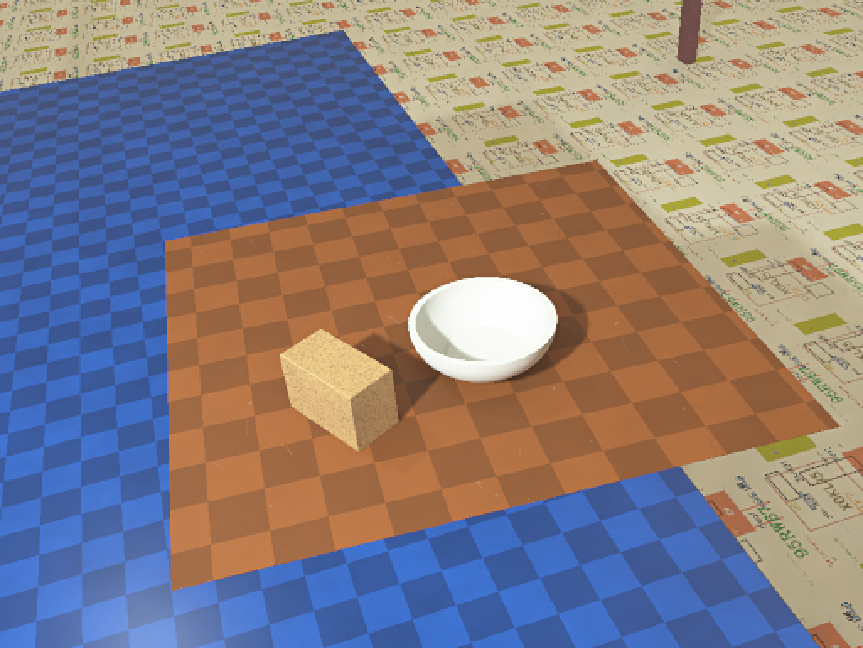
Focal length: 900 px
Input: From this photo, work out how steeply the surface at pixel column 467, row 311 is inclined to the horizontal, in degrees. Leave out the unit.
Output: 50
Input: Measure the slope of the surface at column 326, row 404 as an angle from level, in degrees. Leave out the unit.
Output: 90
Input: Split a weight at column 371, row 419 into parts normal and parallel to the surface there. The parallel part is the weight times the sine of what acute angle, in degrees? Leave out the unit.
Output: 90
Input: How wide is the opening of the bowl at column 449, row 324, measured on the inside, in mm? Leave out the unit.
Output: 96
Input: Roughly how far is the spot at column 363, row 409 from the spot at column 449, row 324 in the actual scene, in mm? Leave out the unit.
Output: 126
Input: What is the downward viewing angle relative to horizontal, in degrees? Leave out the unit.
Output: 37
